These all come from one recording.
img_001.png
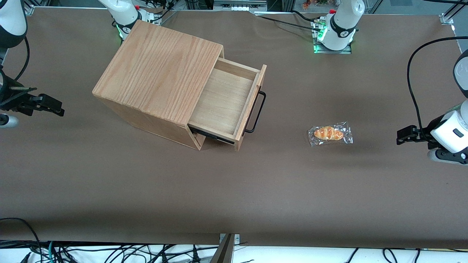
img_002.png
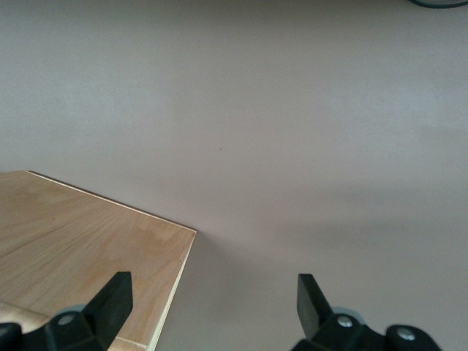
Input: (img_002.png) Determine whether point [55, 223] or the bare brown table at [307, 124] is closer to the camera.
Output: Point [55, 223]
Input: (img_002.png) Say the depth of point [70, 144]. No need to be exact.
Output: 22 inches
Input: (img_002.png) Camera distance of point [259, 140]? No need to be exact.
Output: 22 inches
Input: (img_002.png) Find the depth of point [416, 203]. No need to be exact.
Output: 22 inches
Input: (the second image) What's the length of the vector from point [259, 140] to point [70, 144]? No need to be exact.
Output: 14 inches
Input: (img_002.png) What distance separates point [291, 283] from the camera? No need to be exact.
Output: 25 inches
